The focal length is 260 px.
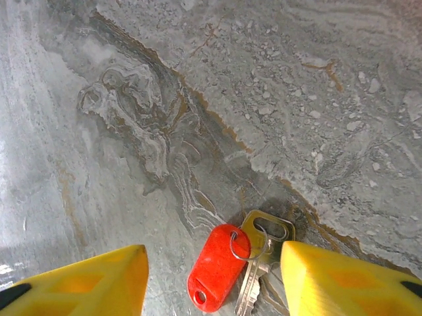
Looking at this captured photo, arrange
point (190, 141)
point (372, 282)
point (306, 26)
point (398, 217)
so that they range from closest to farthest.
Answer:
point (372, 282) < point (398, 217) < point (306, 26) < point (190, 141)

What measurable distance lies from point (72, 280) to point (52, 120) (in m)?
0.179

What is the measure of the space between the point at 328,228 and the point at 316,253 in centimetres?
2.9

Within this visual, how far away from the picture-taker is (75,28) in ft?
0.660

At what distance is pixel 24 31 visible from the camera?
0.789 feet

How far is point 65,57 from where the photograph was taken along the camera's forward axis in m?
0.206

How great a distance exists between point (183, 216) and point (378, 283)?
96mm

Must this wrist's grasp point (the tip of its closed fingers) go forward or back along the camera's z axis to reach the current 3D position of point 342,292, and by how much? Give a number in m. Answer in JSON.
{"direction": "back", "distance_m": 0.034}

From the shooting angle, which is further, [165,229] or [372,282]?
[165,229]

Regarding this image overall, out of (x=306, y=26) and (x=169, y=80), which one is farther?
(x=169, y=80)

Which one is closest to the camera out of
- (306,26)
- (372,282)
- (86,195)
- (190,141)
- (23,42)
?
(372,282)

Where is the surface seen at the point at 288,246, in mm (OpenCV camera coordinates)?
(26, 30, 88)

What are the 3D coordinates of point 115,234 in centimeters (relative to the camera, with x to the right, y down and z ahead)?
(-6.3, 4.9, 16.6)

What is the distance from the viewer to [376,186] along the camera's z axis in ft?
0.323

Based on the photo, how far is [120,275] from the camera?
0.228 ft

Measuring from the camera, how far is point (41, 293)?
61 mm

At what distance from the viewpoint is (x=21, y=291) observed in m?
0.062

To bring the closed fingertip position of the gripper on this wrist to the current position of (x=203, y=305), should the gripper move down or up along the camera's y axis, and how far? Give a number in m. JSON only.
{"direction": "down", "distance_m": 0.039}

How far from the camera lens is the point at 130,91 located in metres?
0.167

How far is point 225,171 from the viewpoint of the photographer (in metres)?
0.130

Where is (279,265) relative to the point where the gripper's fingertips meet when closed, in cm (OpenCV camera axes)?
(2.9, 1.3, 2.1)

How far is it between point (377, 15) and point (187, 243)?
0.135m

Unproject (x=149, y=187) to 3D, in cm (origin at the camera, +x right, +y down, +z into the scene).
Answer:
(-3.7, 1.7, 15.4)

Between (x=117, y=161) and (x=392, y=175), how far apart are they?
5.86 inches

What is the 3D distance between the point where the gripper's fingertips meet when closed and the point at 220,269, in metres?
0.035

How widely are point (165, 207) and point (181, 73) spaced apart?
7.8 centimetres

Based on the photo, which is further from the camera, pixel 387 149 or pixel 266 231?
pixel 266 231
